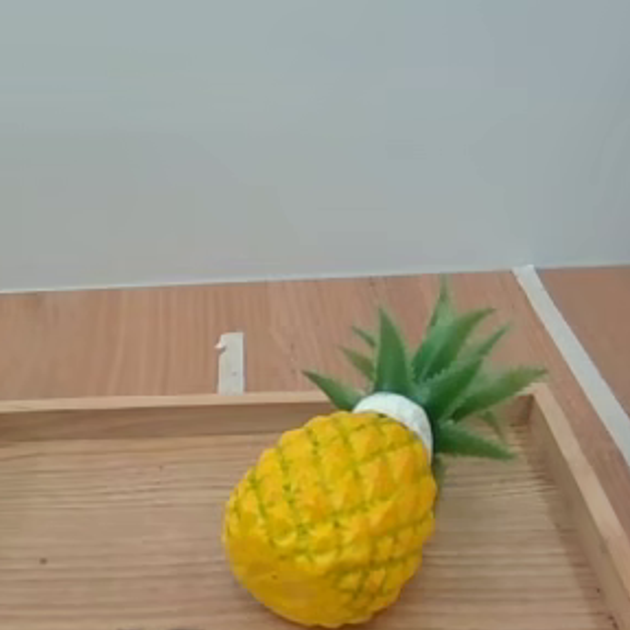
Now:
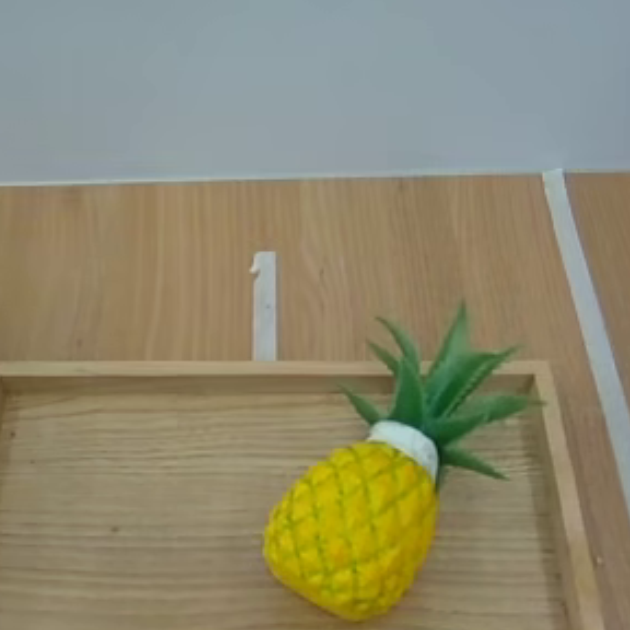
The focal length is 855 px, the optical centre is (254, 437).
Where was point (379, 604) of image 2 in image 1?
[372, 583]
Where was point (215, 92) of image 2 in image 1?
[180, 184]
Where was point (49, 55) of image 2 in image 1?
[17, 145]
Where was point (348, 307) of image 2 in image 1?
[322, 371]
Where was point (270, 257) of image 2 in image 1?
[237, 336]
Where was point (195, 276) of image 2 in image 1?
[157, 353]
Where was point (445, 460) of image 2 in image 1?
[441, 440]
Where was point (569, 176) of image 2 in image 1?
[541, 270]
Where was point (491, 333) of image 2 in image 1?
hidden
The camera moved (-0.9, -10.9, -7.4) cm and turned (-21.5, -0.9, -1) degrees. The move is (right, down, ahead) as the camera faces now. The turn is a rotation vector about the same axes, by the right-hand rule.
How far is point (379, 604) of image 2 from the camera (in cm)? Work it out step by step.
In image 1: (372, 583)
Lens distortion: small
Corrected for the turn = (372, 583) rotated by (21.5, 0.9, 1) degrees = (387, 260)
Disparity in y = 260 − 604 = -344 px
Pixels from centre = 260 − 437 = -177 px
Depth = (focal length × move down − pixels from centre × move ahead) / disparity = (855 × (-10.9) − (-177) × (-7.4)) / (-344) = (-9319.5 − 1309.8) / (-344) = -10629.3 / (-344) = 30.9 cm
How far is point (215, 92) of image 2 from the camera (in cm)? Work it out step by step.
In image 1: (180, 184)
Lens distortion: small
Corrected for the turn = (180, 184) rotated by (21.5, 0.9, 1) degrees = (188, -231)
Disparity in y = -231 − 92 = -323 px
Pixels from centre = -231 − 437 = -668 px
Depth = (focal length × move down − pixels from centre × move ahead) / disparity = (855 × (-10.9) − (-668) × (-7.4)) / (-323) = (-9319.5 − 4943.2) / (-323) = -14262.7 / (-323) = 44.2 cm
